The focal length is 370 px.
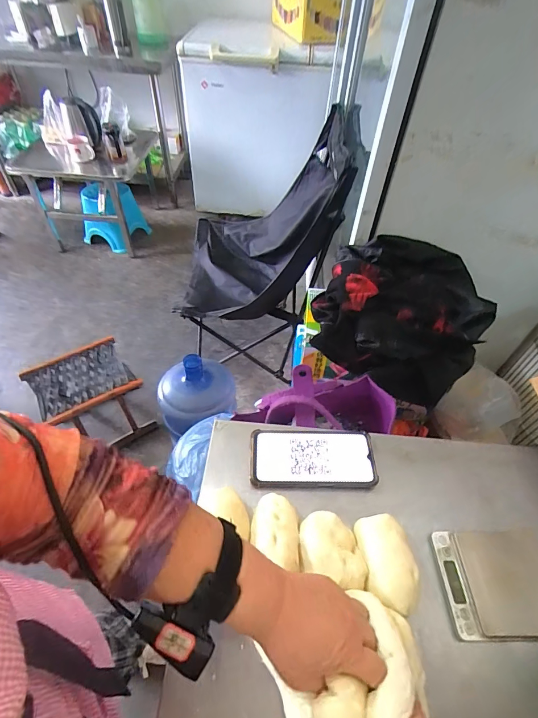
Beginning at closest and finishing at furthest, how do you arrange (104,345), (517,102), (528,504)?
(528,504), (517,102), (104,345)

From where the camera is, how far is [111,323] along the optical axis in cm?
183.6

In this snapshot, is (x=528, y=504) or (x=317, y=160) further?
(x=317, y=160)

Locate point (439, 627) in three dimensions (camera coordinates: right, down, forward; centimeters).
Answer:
(18.3, 28.8, 39.5)

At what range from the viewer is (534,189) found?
2.467 feet

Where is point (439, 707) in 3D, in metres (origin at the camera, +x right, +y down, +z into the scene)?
(0.166, 0.339, 0.358)

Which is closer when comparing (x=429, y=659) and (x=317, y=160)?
(x=429, y=659)

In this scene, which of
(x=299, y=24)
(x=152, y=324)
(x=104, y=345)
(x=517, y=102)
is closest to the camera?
(x=517, y=102)

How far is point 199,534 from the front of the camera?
30.4 centimetres

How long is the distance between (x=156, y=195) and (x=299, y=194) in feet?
4.91

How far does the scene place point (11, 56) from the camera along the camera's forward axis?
197.7 centimetres

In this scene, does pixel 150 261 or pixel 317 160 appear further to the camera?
pixel 150 261

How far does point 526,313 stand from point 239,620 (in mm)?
1039

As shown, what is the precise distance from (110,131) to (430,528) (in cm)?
204.7

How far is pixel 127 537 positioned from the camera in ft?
0.88

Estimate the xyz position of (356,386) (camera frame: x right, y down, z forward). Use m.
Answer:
(0.183, 0.056, 0.767)

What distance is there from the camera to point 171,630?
29.5 centimetres

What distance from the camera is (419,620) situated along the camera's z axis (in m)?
0.39

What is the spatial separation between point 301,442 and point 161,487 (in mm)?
248

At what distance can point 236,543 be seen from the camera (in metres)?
0.33

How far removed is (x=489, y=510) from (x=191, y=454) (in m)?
0.67

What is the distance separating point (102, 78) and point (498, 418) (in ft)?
8.29

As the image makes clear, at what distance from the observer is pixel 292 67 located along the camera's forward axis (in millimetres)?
1974
